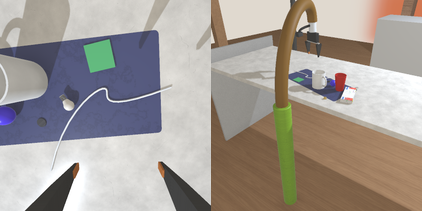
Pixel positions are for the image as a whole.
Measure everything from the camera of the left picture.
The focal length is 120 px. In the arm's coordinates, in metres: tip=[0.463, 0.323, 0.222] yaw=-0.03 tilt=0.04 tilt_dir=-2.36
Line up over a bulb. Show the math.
Bulb: at (67, 103)
Where the gripper would land: (119, 127)
Gap right in the image ≈ -0.107 m
Gap up in the image ≈ 0.062 m
Image right, in the arm's axes = (cos(yaw), sin(yaw)) = (cos(-0.03), sin(-0.03)) = (1.000, -0.030)
Image up, in the arm's axes = (-sin(yaw), cos(yaw)) = (0.030, 1.000)
Move = gap right × image right + gap up × image up = -0.107 × (1.000, -0.030) + 0.062 × (0.030, 1.000) = (-0.105, 0.065) m
Target = tip + move = (0.463, 0.323) + (-0.105, 0.065) = (0.358, 0.388) m
Distance to move = √((-0.105)² + 0.065²) = 0.123 m
Lined up already (within 0.02 m)? 0.123 ≥ 0.02, so no
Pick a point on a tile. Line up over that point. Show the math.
Tile: at (99, 56)
Where the gripper would land: (119, 127)
Gap right in the image ≈ -0.039 m
Gap up in the image ≈ 0.155 m
Image right, in the arm's axes = (cos(yaw), sin(yaw)) = (cos(-0.03), sin(-0.03)) = (1.000, -0.030)
Image up, in the arm's axes = (-sin(yaw), cos(yaw)) = (0.030, 1.000)
Move = gap right × image right + gap up × image up = -0.039 × (1.000, -0.030) + 0.155 × (0.030, 1.000) = (-0.034, 0.156) m
Target = tip + move = (0.463, 0.323) + (-0.034, 0.156) = (0.429, 0.479) m
Distance to move = √((-0.034)² + 0.156²) = 0.160 m
Lined up already (within 0.02 m)? 0.160 ≥ 0.02, so no
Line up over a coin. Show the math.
Coin: at (41, 122)
Where the gripper would land: (119, 127)
Gap right in the image ≈ -0.179 m
Gap up in the image ≈ 0.015 m
Image right, in the arm's axes = (cos(yaw), sin(yaw)) = (cos(-0.03), sin(-0.03)) = (1.000, -0.030)
Image up, in the arm's axes = (-sin(yaw), cos(yaw)) = (0.030, 1.000)
Move = gap right × image right + gap up × image up = -0.179 × (1.000, -0.030) + 0.015 × (0.030, 1.000) = (-0.179, 0.020) m
Target = tip + move = (0.463, 0.323) + (-0.179, 0.020) = (0.284, 0.343) m
Distance to move = √((-0.179)² + 0.020²) = 0.180 m
Lined up already (within 0.02 m)? 0.180 ≥ 0.02, so no
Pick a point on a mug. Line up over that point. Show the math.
Mug: at (17, 78)
Where the gripper would land: (119, 127)
Gap right in the image ≈ -0.152 m
Gap up in the image ≈ 0.111 m
Image right, in the arm's axes = (cos(yaw), sin(yaw)) = (cos(-0.03), sin(-0.03)) = (1.000, -0.030)
Image up, in the arm's axes = (-sin(yaw), cos(yaw)) = (0.030, 1.000)
Move = gap right × image right + gap up × image up = -0.152 × (1.000, -0.030) + 0.111 × (0.030, 1.000) = (-0.149, 0.116) m
Target = tip + move = (0.463, 0.323) + (-0.149, 0.116) = (0.314, 0.439) m
Distance to move = √((-0.149)² + 0.116²) = 0.189 m
Lined up already (within 0.02 m)? 0.189 ≥ 0.02, so no
